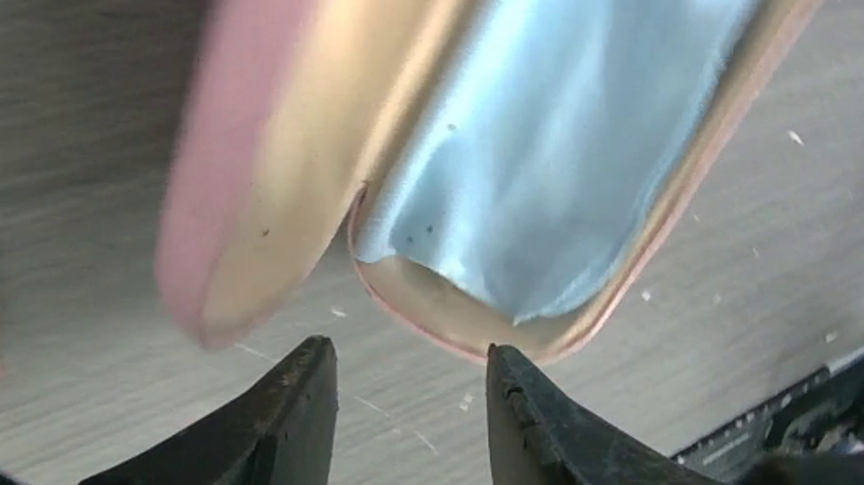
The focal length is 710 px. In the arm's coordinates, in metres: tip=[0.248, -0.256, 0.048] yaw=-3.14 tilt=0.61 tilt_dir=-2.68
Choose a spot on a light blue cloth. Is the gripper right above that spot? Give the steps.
Light blue cloth: at (565, 106)
Where the gripper would land: (336, 272)
Gap right in the picture ≈ 0.049 m
Gap up in the picture ≈ 0.039 m
Picture right, in the arm's axes = (cos(yaw), sin(yaw)) = (cos(-3.14), sin(-3.14)) = (-1.000, -0.002)
Picture up, in the arm's axes = (-sin(yaw), cos(yaw)) = (0.002, -1.000)
Move = gap right * picture right + gap up * picture up = 0.049 * (-1.000, -0.002) + 0.039 * (0.002, -1.000) = (-0.049, -0.039) m
Goal = tip + move = (0.248, -0.256) + (-0.049, -0.039) = (0.199, -0.295) m
Distance to move = sqrt((-0.049)^2 + (-0.039)^2) = 0.063 m
Lined up (within 0.02 m)? 0.063 >= 0.02, so no
